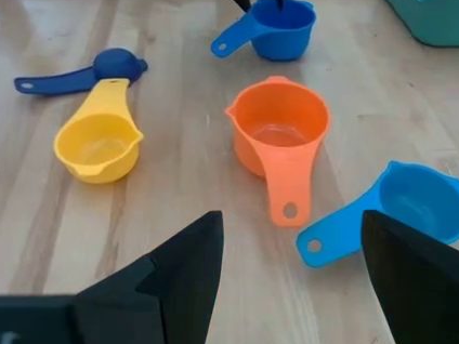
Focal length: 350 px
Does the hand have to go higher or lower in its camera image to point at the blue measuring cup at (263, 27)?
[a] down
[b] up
b

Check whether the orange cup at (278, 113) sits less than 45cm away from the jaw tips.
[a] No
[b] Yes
b

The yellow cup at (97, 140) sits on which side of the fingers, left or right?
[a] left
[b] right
a

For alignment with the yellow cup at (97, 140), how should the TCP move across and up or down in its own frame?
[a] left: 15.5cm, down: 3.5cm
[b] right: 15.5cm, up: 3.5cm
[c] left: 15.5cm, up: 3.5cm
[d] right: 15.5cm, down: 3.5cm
a

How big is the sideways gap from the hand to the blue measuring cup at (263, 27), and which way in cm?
left: 0.4cm

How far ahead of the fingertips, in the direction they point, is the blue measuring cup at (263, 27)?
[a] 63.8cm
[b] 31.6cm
b

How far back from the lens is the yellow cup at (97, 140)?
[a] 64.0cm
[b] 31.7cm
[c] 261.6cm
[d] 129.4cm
b

